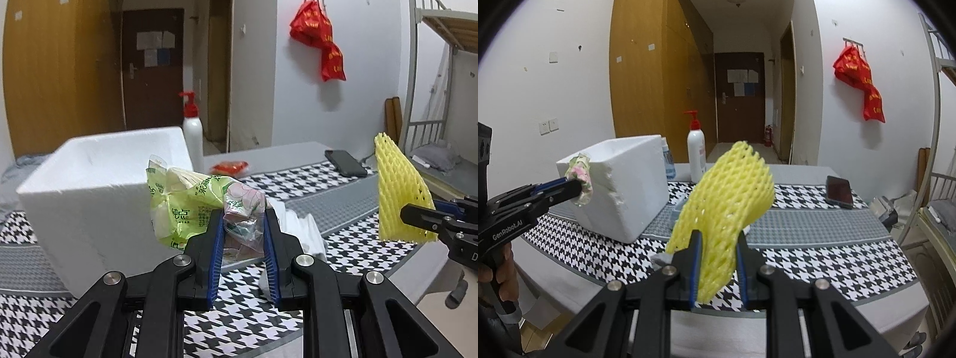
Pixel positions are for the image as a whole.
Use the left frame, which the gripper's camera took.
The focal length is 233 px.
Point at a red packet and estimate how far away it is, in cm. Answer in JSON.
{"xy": [229, 166], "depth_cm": 54.4}
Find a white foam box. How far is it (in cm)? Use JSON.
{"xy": [101, 195], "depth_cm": 16.4}
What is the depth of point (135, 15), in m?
2.992
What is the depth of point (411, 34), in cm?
100.9
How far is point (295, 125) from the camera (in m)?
1.664
